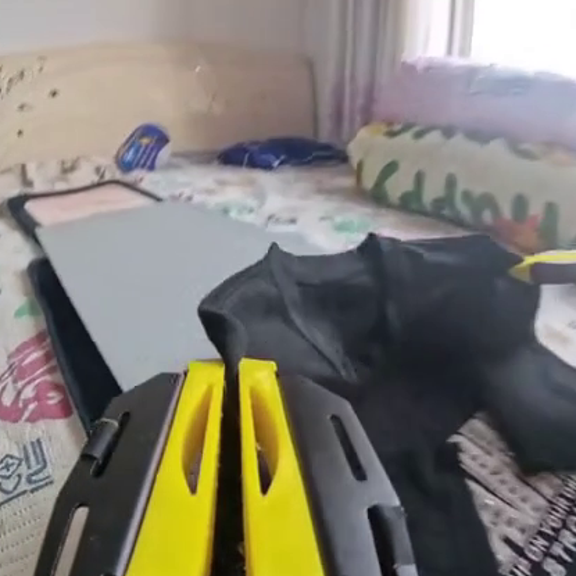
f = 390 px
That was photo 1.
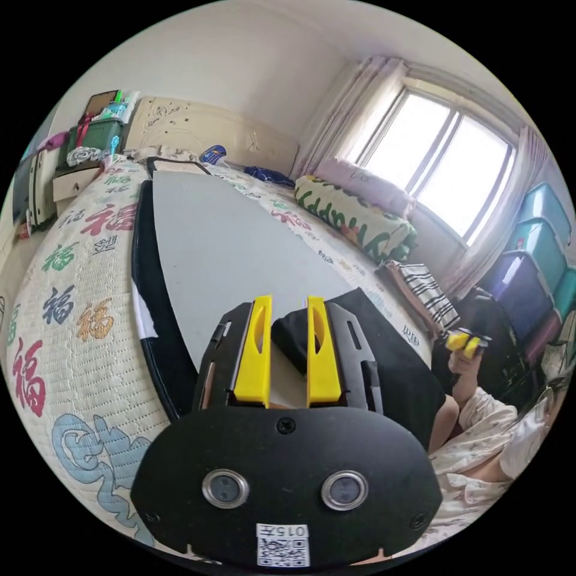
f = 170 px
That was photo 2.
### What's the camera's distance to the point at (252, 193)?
1.72 m

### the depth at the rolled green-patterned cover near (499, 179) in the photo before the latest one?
1.85 m

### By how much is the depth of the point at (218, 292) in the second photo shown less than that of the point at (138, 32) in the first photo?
2.56 m

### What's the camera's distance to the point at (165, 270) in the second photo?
0.45 m

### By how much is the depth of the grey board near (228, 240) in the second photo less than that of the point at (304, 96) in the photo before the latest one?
3.52 m

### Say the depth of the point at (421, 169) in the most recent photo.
2.04 m

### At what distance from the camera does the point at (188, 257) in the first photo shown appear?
1.32 m

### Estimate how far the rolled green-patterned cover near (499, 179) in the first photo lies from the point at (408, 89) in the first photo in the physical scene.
1.05 m

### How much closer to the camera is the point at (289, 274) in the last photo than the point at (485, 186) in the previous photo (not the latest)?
1.17 m

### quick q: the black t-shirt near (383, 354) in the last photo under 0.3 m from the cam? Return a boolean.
false

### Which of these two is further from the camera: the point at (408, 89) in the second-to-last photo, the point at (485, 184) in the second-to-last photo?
the point at (408, 89) in the second-to-last photo

